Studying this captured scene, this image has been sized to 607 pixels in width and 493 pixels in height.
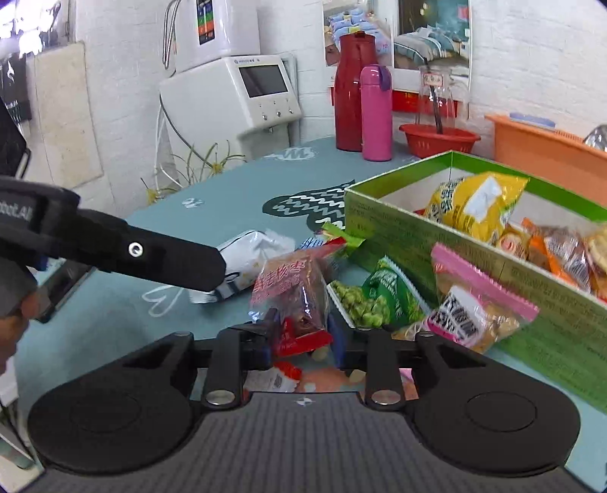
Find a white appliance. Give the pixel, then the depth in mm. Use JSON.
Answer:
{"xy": [231, 99], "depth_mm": 644}

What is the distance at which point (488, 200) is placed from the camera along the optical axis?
0.178m

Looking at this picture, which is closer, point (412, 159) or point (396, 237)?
point (396, 237)

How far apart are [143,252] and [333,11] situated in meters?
0.812

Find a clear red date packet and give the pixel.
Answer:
(292, 288)

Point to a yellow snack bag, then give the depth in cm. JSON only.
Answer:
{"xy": [474, 205], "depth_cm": 17.3}

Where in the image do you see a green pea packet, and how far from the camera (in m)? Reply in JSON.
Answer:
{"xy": [379, 300], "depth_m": 0.167}

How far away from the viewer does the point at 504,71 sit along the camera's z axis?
42.9 centimetres

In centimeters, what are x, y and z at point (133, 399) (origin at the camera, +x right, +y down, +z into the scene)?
(-3.9, 3.5, 4.9)

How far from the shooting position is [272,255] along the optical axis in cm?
22.0

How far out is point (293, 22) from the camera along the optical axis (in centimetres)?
65.6

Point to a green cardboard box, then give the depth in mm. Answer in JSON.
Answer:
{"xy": [436, 235], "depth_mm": 167}

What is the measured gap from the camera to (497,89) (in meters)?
0.464

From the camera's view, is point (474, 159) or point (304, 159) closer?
point (474, 159)

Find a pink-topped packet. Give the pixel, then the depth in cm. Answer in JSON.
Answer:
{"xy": [474, 307], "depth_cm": 12.9}

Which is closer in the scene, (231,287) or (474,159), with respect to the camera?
(231,287)

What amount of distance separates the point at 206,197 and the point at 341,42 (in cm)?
47.6

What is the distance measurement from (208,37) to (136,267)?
2.719 feet

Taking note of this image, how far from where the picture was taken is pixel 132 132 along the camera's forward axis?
842mm

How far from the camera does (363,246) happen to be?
232 mm

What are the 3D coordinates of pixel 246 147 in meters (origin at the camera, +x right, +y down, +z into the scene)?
(-0.159, -0.270, 0.722)

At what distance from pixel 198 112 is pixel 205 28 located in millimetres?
269

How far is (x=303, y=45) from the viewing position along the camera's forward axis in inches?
26.95
